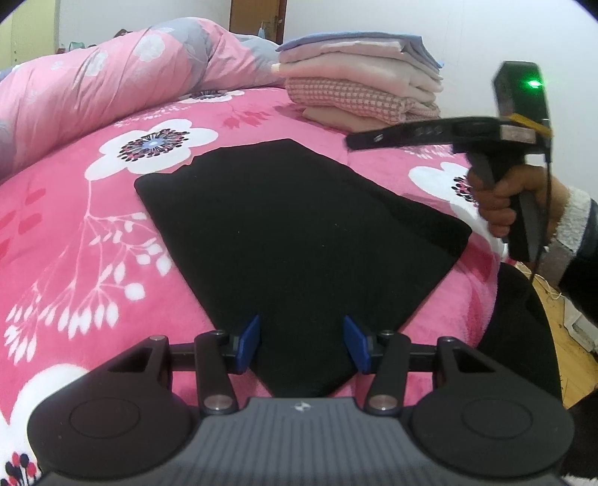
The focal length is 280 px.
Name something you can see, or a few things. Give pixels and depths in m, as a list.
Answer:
- pink flowered bedspread [75, 232]: 0.219 m
- rolled pink duvet [112, 82]: 0.430 m
- black garment [299, 224]: 0.223 m

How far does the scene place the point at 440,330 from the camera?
0.573 ft

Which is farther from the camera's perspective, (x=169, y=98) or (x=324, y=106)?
(x=169, y=98)

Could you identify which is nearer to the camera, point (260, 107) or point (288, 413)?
point (288, 413)

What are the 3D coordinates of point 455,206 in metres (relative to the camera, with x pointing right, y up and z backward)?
(0.191, 0.060, -0.304)

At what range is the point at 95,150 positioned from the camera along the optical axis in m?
0.385

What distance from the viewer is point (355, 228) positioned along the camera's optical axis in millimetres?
223

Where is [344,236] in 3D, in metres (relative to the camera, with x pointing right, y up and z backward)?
(0.033, 0.015, -0.216)

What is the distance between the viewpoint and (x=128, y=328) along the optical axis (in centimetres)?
14.9

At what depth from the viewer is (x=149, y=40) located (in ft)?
1.565

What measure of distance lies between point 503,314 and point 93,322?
34.9 cm

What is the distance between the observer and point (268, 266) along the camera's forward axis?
189 mm

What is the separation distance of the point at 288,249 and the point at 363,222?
0.236ft

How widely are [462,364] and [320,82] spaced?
0.544m

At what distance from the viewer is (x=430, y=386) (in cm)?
14.3

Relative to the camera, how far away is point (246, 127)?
1.583 ft

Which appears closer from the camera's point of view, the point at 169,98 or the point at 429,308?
the point at 429,308

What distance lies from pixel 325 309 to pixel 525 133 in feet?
0.674
